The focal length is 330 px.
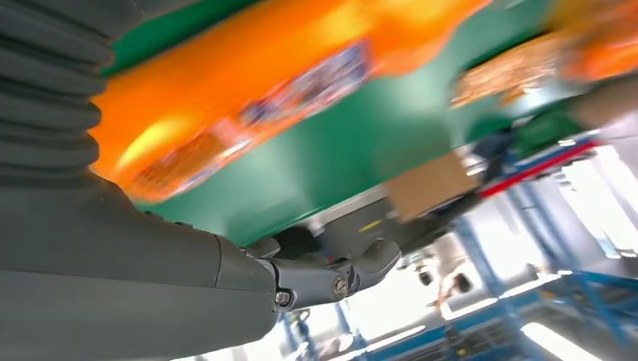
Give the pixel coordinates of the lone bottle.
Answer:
[249, 90]

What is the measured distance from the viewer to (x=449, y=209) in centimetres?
80.8
